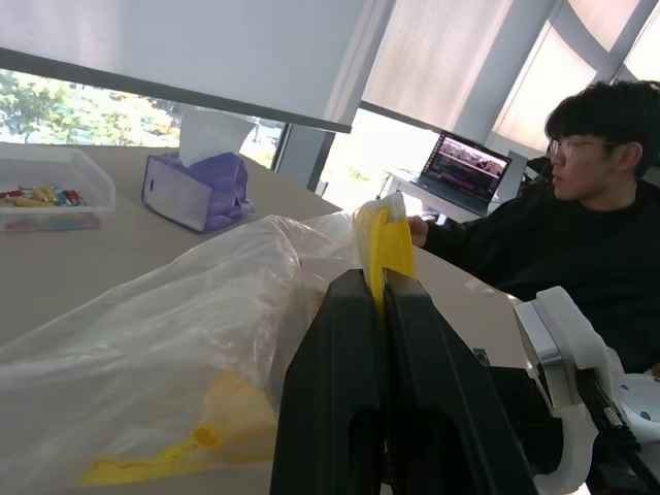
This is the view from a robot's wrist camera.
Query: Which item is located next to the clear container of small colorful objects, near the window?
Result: The purple tissue pack
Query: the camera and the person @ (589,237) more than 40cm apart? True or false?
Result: true
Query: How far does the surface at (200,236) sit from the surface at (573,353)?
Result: 39.5cm
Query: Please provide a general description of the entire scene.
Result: A black gripper holds a yellow and whitish item above a table, beside a large transparent plastic bag with something yellow inside. A purple tissue pack and a clear container of small colorful items are also on the table. A person with dark hair and glasses sits at the right, with an open laptop and windows with lowered blinds in the background.
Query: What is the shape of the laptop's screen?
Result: Rectangular
